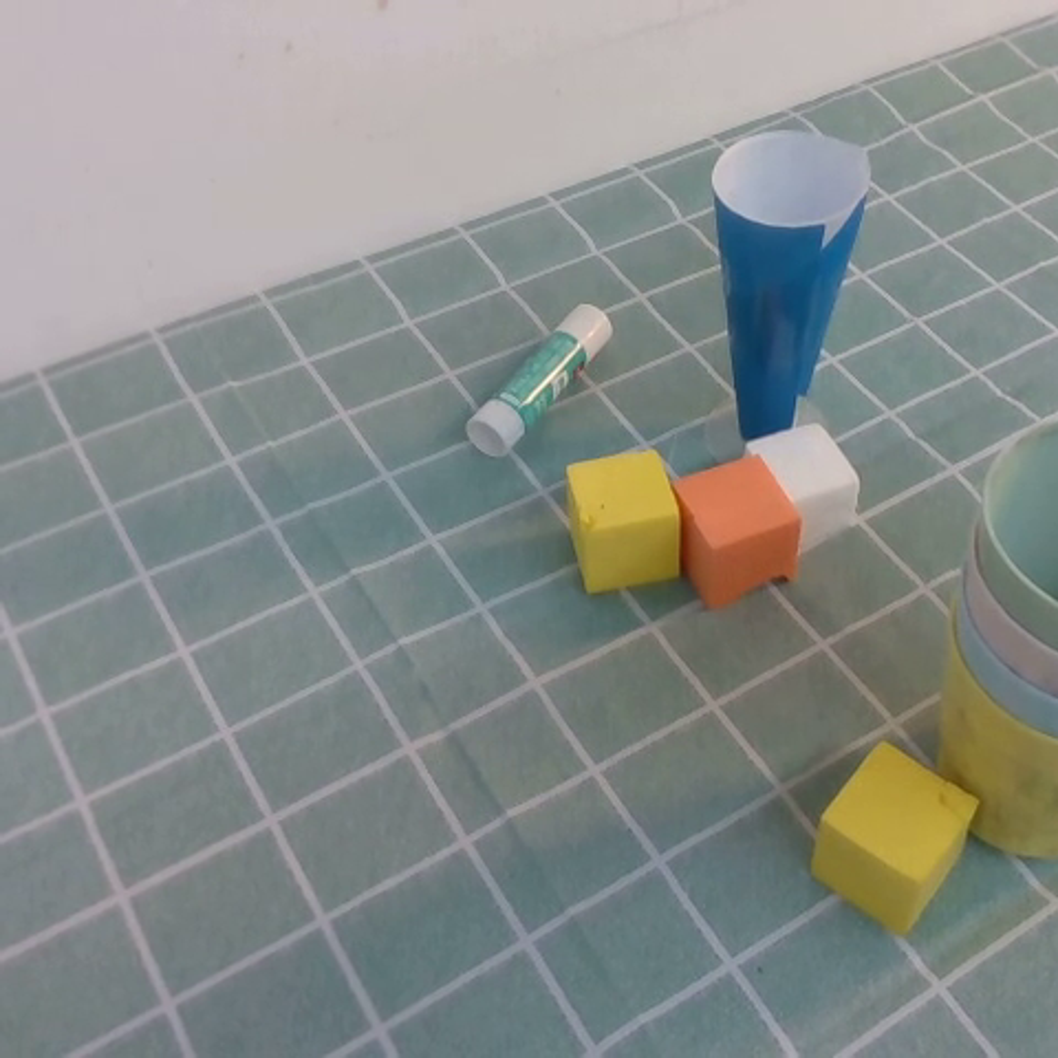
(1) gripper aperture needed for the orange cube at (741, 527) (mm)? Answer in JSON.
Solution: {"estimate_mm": 43}
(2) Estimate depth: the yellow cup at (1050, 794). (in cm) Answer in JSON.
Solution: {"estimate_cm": 38.1}
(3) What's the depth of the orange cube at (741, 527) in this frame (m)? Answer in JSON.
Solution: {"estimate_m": 0.465}
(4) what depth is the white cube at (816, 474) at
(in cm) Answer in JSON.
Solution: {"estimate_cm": 49.4}
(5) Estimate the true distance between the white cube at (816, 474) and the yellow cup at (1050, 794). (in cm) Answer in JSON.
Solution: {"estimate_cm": 15.9}
